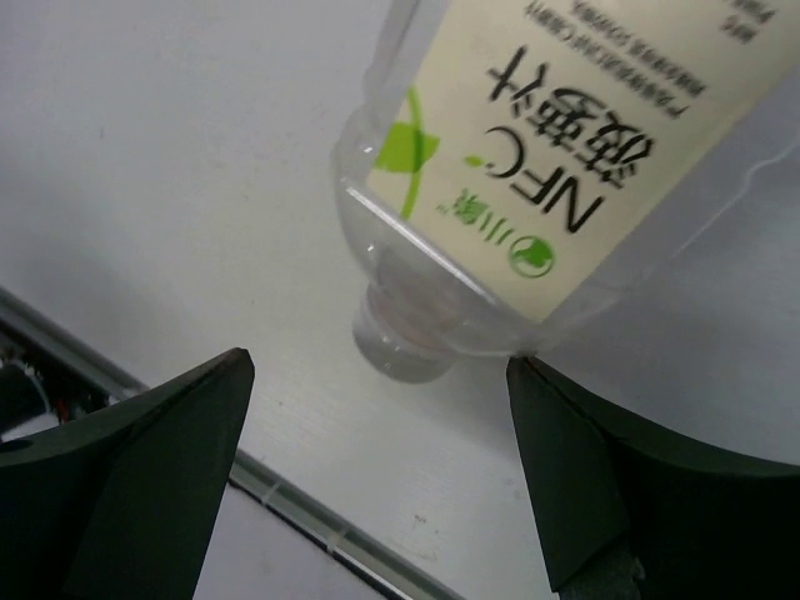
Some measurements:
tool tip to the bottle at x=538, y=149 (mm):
82
